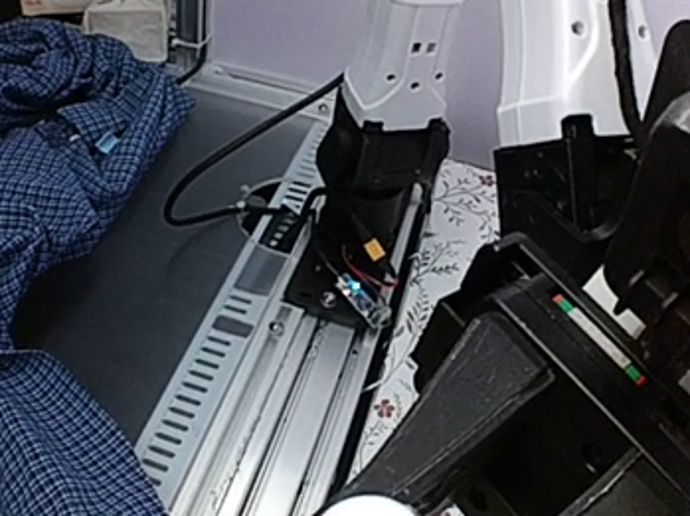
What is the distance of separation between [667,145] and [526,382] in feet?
0.21

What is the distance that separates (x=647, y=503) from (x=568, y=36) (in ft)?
0.60

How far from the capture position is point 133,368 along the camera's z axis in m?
0.46

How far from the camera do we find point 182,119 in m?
0.66

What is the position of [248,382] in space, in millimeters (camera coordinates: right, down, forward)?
(-68, 88, 467)

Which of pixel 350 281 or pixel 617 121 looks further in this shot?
pixel 350 281

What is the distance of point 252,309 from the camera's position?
20.30 inches

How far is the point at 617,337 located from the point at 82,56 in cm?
62.4

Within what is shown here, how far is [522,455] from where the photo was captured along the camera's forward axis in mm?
154

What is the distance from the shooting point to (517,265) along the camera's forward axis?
0.551 feet

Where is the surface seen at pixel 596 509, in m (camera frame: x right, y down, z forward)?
(0.049, 0.049, 0.119)

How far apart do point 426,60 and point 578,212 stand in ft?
0.69

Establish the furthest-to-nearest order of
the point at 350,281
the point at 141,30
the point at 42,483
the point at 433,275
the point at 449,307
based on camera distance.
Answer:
1. the point at 141,30
2. the point at 433,275
3. the point at 350,281
4. the point at 42,483
5. the point at 449,307

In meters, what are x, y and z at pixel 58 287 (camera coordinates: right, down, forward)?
(-0.224, 0.025, 0.497)

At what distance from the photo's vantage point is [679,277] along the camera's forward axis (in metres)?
0.10

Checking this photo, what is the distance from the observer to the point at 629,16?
252mm

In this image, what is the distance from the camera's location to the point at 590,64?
243 mm

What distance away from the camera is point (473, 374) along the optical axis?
0.449 feet

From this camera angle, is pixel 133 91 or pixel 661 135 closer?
pixel 661 135

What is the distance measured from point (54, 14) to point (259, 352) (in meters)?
0.61

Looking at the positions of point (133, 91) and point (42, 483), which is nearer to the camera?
point (42, 483)

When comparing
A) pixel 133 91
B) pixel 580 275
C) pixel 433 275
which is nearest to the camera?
pixel 580 275

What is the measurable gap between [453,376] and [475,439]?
0.01 meters
